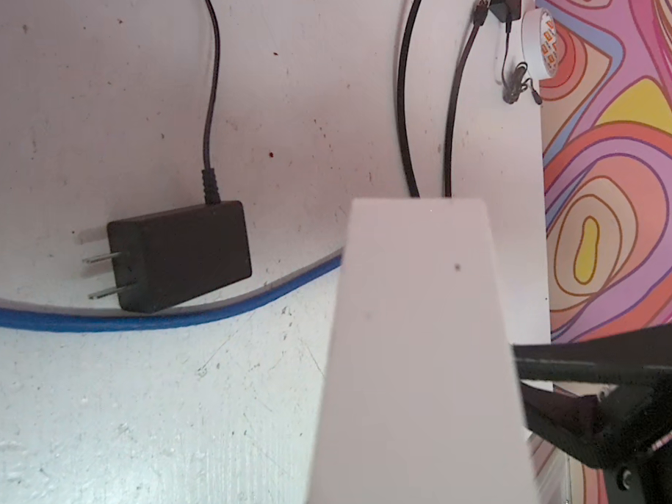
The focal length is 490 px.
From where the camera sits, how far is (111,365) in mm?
223

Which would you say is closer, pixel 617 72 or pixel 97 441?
pixel 97 441

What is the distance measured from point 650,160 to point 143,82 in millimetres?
662

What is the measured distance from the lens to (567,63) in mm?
687

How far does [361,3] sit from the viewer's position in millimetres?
342

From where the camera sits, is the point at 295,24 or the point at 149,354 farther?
the point at 295,24

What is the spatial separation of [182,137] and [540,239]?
54.5 cm

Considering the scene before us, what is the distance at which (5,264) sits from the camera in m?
0.19

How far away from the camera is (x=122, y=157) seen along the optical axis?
221 millimetres

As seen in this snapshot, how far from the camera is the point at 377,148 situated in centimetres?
35.9

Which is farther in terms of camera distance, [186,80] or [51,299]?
[186,80]

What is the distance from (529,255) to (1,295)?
56.3cm

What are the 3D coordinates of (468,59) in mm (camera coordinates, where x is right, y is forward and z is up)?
(138, 479, 186)

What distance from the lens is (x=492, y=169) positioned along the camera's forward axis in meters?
0.52

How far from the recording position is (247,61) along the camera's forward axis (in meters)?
0.27

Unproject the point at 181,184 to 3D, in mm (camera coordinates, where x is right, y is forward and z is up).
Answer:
(-69, 242, 31)

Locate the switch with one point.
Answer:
[421, 406]
